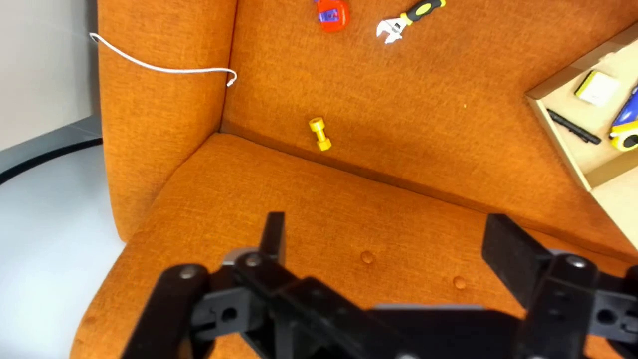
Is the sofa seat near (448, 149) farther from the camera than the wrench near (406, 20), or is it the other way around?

My answer is the sofa seat.

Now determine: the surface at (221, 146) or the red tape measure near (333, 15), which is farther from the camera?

The surface at (221, 146) is further away.

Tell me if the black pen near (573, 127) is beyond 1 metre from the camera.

no

